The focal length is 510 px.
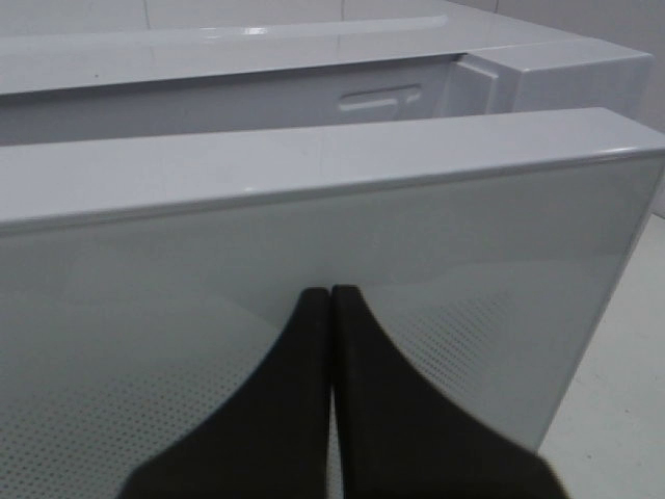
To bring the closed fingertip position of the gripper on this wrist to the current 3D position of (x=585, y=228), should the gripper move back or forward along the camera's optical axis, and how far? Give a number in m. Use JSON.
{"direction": "forward", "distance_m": 0.026}

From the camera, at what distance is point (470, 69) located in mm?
204

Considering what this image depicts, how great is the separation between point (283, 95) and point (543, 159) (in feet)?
0.301

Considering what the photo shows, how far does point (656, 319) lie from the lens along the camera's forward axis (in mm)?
440

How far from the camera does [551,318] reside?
162 millimetres

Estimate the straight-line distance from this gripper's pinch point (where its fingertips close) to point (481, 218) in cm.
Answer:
5.2

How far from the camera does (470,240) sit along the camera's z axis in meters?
0.132

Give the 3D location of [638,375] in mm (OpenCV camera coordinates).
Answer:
(228, 110, 383)

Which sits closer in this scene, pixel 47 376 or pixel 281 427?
pixel 281 427

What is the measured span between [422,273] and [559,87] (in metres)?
0.124

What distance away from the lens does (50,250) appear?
9.3cm

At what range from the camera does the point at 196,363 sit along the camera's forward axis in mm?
117

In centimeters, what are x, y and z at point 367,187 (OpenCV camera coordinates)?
(0.8, -0.9, 11.3)

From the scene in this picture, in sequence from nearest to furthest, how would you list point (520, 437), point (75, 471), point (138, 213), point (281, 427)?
1. point (281, 427)
2. point (138, 213)
3. point (75, 471)
4. point (520, 437)

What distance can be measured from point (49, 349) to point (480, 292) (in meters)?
0.105

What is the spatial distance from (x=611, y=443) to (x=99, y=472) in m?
0.325

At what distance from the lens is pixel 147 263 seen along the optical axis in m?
0.102

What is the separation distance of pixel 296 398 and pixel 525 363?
0.117 meters

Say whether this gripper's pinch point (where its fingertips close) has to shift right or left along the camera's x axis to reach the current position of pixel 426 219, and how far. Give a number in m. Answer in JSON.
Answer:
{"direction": "right", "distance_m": 0.023}

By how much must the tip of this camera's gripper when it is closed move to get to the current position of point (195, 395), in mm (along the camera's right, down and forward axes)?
(-32, 8, 1)

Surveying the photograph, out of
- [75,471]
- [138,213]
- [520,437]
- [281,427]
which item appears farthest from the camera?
[520,437]

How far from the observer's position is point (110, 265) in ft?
0.324

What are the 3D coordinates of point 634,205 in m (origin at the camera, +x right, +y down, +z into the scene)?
(0.088, -0.006, 0.150)

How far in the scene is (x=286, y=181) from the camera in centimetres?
10.8

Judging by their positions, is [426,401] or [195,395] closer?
[426,401]

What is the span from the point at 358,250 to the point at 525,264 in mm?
54

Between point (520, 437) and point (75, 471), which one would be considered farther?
point (520, 437)
